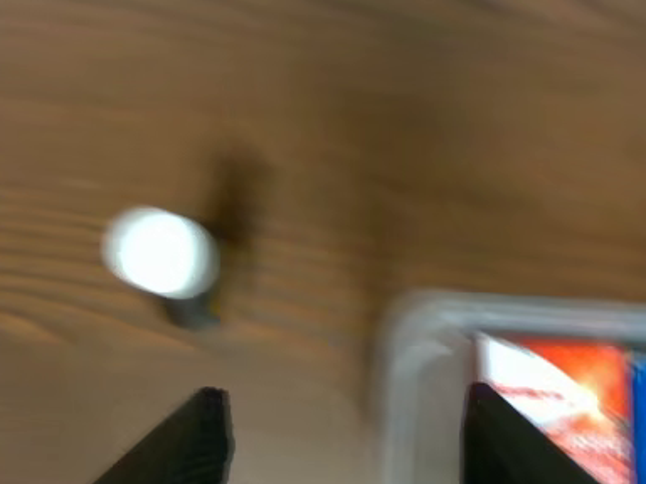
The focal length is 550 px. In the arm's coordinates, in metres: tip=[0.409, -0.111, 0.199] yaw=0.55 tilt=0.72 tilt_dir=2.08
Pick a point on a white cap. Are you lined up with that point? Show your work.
White cap: pixel (162, 257)
Where the gripper would land, going straight down: (315, 380)
Offset right in the image ≈ -0.057 m
Offset up in the image ≈ 0.045 m
Image right, in the arm's axes = (cos(yaw), sin(yaw)) = (cos(0.55), sin(0.55)) = (0.853, 0.523)
Image up, in the arm's axes = (-sin(yaw), cos(yaw)) = (-0.523, 0.853)
Move = offset right × image right + offset up × image up = -0.057 × (0.853, 0.523) + 0.045 × (-0.523, 0.853) = (-0.072, 0.009) m
Target = tip + move = (0.409, -0.111) + (-0.072, 0.009) = (0.337, -0.102) m
Distance to move = √((-0.072)² + 0.009²) = 0.073 m
Lined up (within 0.02 m)? 0.073 ≥ 0.02, so no
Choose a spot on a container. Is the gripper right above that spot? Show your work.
Container: pixel (438, 320)
Where the gripper would land, going straight down: (315, 380)
Offset right in the image ≈ 0.068 m
Offset up in the image ≈ 0.033 m
Image right, in the arm's axes = (cos(yaw), sin(yaw)) = (cos(0.55), sin(0.55)) = (0.853, 0.523)
Image up, in the arm's axes = (-sin(yaw), cos(yaw)) = (-0.523, 0.853)
Move = offset right × image right + offset up × image up = 0.068 × (0.853, 0.523) + 0.033 × (-0.523, 0.853) = (0.041, 0.064) m
Target = tip + move = (0.409, -0.111) + (0.041, 0.064) = (0.450, -0.047) m
Distance to move = √(0.041² + 0.064²) = 0.076 m
Lined up (within 0.02 m)? 0.076 ≥ 0.02, so no
